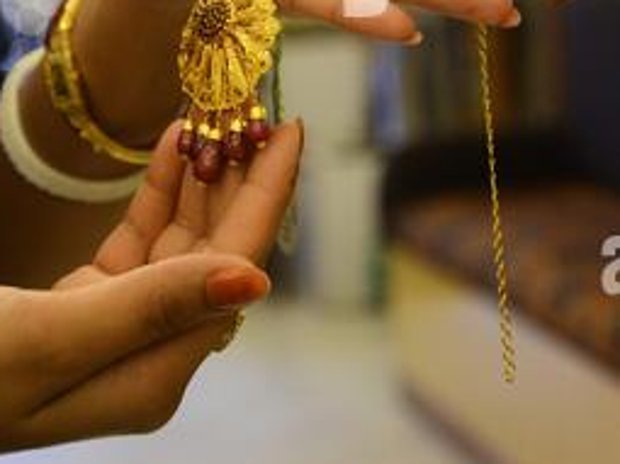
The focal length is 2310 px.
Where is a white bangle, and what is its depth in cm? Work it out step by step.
Pixel: (35, 161)
Edge pixels: (1, 91), (93, 200)
Span in the image = √((93 − 1)² + (200 − 91)²) = 143 px
Actual span ≈ 5.5 cm
Depth = focal length × actual span / span in the image = 2310 × 5.5 / 143 = 88.8 cm
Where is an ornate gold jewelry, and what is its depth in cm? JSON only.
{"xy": [251, 8], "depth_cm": 75.7}
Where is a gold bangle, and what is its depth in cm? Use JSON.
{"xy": [74, 81], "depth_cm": 85.3}
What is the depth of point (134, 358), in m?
0.722
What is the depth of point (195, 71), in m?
0.776
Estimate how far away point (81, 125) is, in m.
0.857
